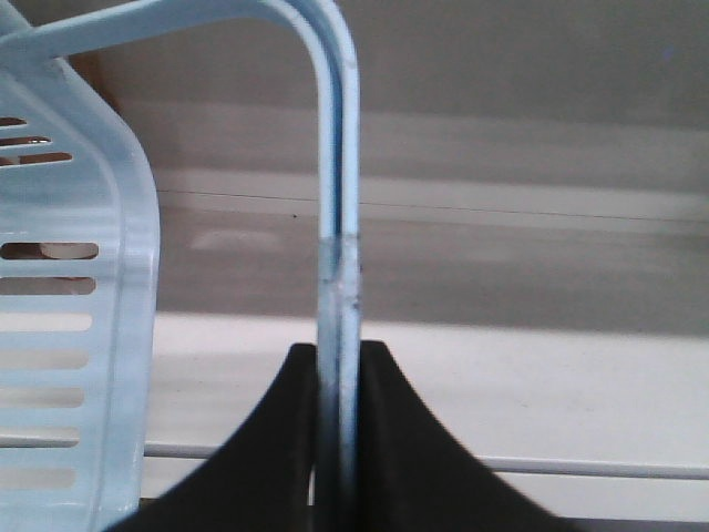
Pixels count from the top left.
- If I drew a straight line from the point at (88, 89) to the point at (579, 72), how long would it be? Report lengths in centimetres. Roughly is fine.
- approx. 44 cm
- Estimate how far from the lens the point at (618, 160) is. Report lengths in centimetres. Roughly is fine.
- approx. 54 cm
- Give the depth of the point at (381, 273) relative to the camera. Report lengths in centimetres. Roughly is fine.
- approx. 51 cm
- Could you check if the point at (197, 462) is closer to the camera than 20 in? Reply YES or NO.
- YES
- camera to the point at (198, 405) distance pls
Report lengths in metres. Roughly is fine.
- approx. 0.36 m
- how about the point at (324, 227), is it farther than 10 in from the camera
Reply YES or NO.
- NO
